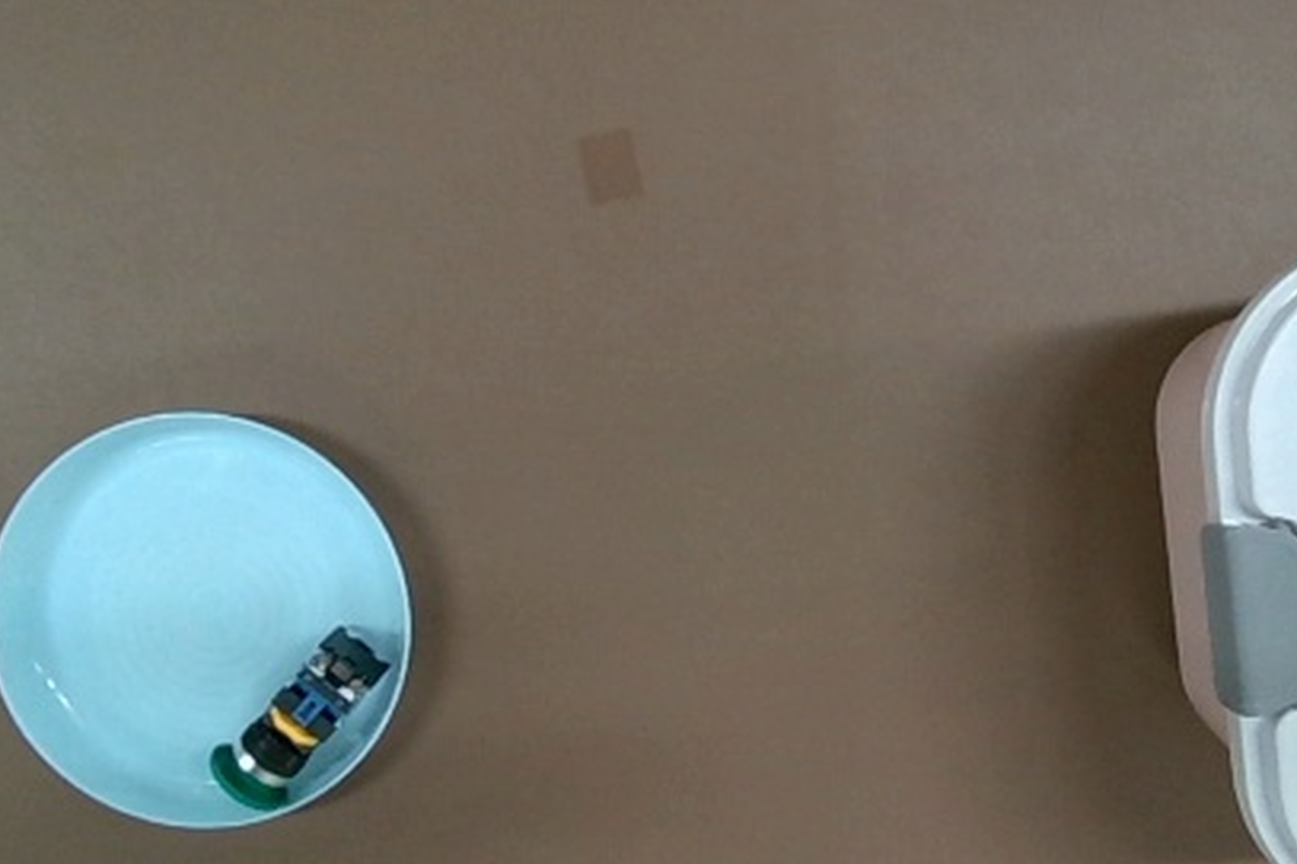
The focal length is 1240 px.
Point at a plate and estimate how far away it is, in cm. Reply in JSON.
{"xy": [186, 553], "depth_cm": 55.4}
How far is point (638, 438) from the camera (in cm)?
55.6
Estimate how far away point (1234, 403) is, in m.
0.41
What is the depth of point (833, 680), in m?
0.57
